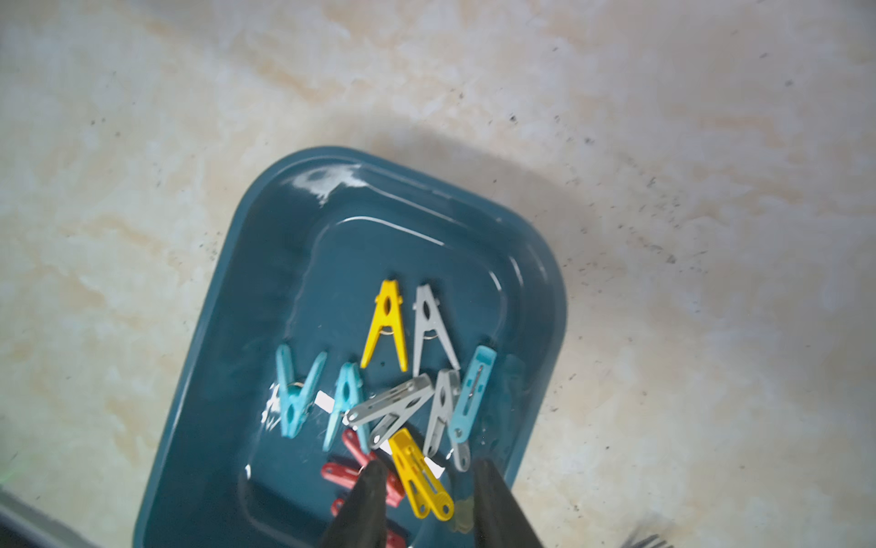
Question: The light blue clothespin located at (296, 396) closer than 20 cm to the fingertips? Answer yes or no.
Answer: yes

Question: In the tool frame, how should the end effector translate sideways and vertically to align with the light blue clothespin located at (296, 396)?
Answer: 9.0 cm to the left and 6.3 cm down

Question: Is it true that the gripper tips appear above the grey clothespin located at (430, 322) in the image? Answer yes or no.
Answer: no

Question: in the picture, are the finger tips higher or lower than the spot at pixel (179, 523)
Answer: higher

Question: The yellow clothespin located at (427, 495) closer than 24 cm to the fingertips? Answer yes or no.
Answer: yes

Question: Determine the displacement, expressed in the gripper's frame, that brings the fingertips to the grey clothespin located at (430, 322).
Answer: 0.3 cm to the left, 2.2 cm down and 10.6 cm forward

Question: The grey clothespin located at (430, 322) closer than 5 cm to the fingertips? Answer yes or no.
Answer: no

